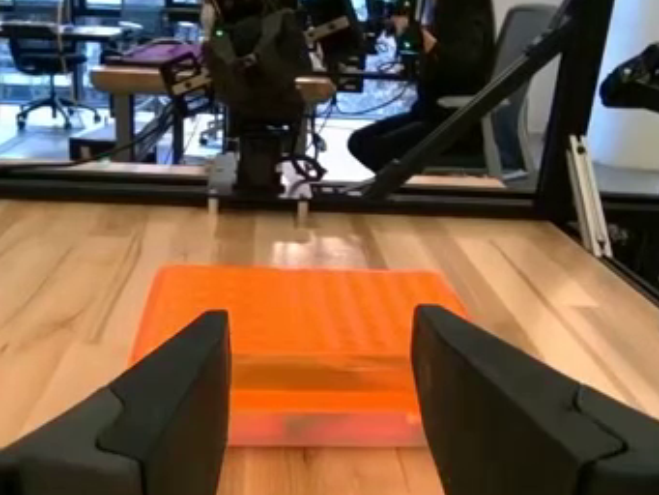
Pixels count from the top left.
Query: Is pixel (261, 51) further back in the scene than pixel (254, 250)?
Options: Yes | No
Result: No
Query: Can you tell if pixel (200, 327) is more than 0.2 m away from the camera?
Options: Yes | No
Result: No
Query: What's the depth of pixel (298, 207) in this frame?
Options: 1.101 m | 0.741 m
Result: 0.741 m
Query: Length of the straight line joining pixel (261, 51) and pixel (120, 244)?
Options: 0.250 m | 0.515 m
Result: 0.250 m
Query: Need depth of pixel (198, 252) from the camera.
Options: 0.617 m | 0.152 m | 0.075 m | 0.306 m
Result: 0.617 m
Query: What's the z-distance of pixel (120, 244) from the camera?
Options: 4.483 m | 0.622 m | 1.202 m | 2.321 m
Result: 0.622 m
